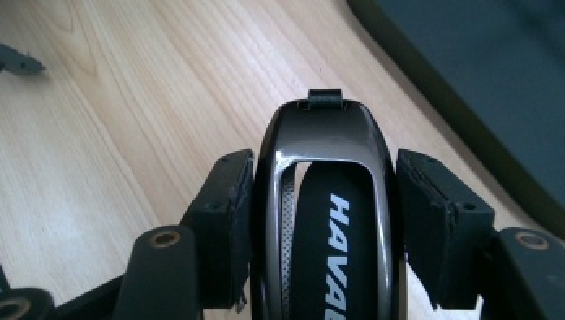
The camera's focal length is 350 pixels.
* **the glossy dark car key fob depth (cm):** 8.3
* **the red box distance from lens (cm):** no red box in this image
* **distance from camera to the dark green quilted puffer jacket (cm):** dark green quilted puffer jacket not found
